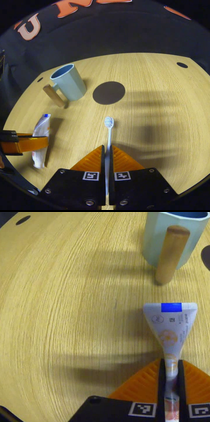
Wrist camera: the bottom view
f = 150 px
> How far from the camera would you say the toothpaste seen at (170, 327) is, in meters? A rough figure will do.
0.13 meters
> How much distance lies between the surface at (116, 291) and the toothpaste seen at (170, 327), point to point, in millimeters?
100 millimeters
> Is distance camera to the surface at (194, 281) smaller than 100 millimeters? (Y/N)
N
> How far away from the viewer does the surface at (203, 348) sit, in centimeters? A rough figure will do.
15 centimeters
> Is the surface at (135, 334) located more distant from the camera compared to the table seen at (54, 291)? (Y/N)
N
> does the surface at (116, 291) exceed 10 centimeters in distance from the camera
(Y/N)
Y
